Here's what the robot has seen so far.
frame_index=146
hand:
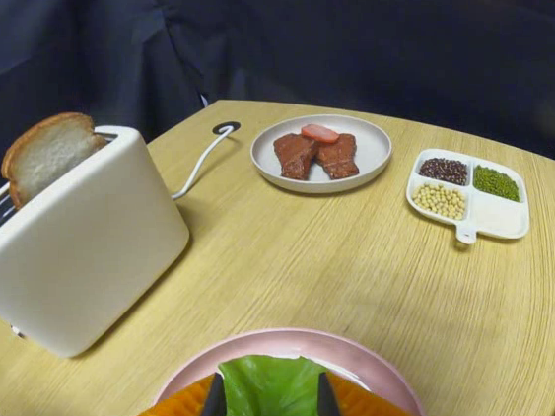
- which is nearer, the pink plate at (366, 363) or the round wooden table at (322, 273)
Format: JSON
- {"answer": "pink plate"}
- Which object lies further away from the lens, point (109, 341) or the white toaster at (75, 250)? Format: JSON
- {"answer": "point (109, 341)"}
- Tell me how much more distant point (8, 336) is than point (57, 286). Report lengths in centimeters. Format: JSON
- {"answer_cm": 6.9}
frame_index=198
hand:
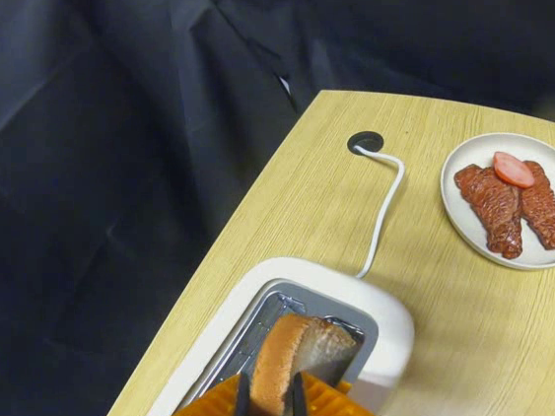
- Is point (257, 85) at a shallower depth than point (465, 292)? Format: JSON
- {"answer": false}
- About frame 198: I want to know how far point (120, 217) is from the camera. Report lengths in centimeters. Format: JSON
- {"answer_cm": 70.3}
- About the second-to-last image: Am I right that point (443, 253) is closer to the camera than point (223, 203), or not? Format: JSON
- {"answer": true}
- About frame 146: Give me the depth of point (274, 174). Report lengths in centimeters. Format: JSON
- {"answer_cm": 45.8}
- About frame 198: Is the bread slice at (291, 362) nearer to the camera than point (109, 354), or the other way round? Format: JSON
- {"answer": "bread slice at (291, 362)"}
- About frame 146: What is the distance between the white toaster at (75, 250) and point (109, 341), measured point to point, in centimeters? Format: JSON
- {"answer_cm": 12.5}
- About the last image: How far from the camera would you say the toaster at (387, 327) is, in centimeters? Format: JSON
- {"answer_cm": 15.1}
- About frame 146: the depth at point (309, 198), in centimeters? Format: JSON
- {"answer_cm": 41.7}
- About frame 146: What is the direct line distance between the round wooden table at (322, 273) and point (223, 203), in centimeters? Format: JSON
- {"answer_cm": 18.7}
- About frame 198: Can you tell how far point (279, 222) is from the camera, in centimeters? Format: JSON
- {"answer_cm": 45.8}
